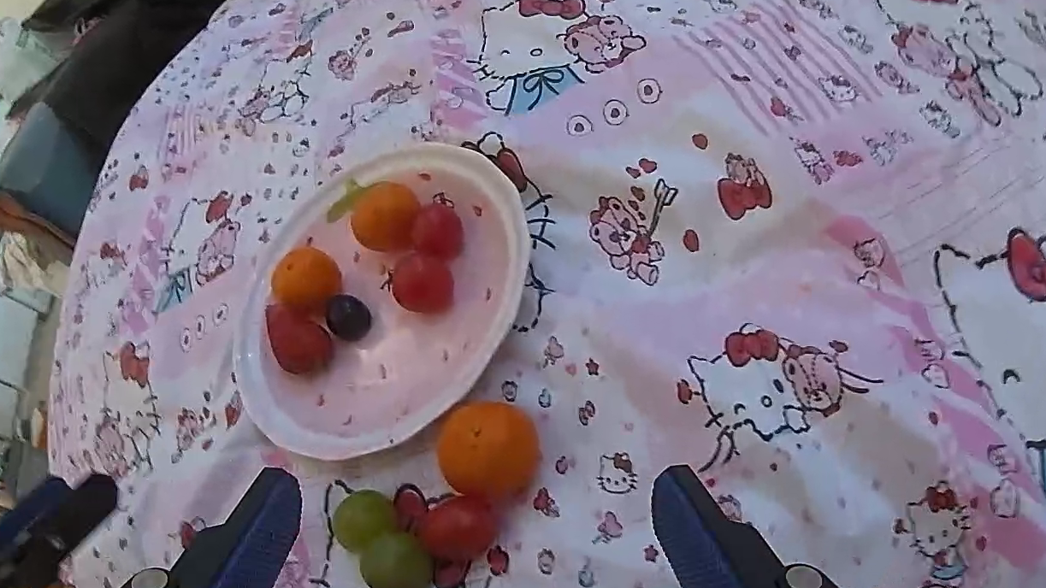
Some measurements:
Operator: After spinning the image a half circle, would the green grape seen at 366,514 lie left or right of centre?
Robot: right
Operator: If only the left half of the picture were kept, would the green grape seen at 366,514 be cropped out?
Robot: no
